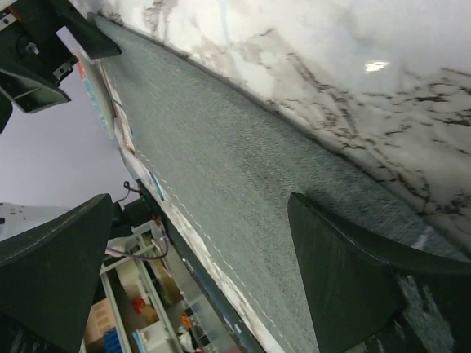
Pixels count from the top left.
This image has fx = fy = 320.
Q1. Would the gripper still be short of the stitched grey cloth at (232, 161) after advancing 5 inches in the direction it points? Reply YES or NO.
A1. NO

Q2. Is the stitched grey cloth left or right of the robot hand?
A2. right

